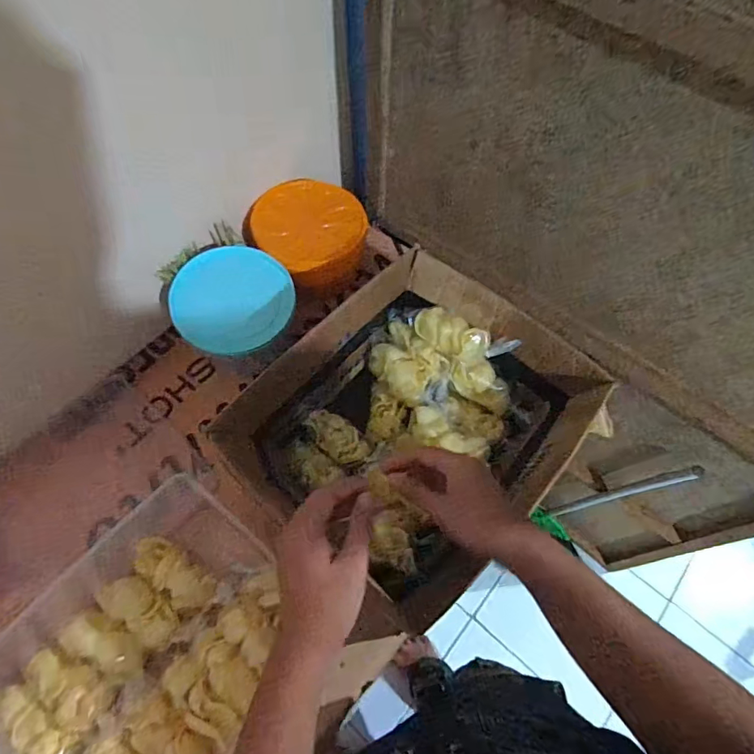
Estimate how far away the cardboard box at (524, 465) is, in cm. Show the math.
Edge pixels: (354, 640), (612, 382)
Real size ≈ 50.3 cm
Apparent size = √((612 - 354)² + (640 - 382)²) = 365 px
Focal length ≈ 490 px
Depth = focal length × real size / apparent size = 490 × 50.3 / 365 = 67.5 cm
